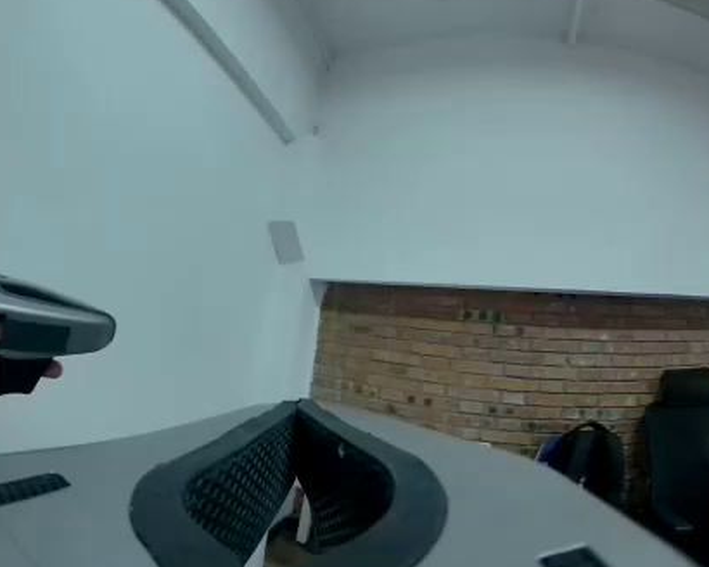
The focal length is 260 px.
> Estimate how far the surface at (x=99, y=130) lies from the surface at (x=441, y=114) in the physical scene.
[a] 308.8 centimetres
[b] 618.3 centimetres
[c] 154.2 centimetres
[c]
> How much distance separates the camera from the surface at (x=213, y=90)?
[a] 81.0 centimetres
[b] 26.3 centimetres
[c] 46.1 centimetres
[a]
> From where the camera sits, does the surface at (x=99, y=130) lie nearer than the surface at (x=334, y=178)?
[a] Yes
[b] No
[a]
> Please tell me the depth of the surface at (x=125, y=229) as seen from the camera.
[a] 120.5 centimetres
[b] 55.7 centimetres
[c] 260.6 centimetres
[b]
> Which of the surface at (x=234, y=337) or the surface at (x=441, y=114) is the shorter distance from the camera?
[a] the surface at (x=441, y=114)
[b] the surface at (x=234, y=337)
[b]
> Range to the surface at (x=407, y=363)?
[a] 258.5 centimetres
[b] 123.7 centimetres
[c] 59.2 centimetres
[b]
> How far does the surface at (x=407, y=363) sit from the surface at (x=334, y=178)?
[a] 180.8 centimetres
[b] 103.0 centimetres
[b]
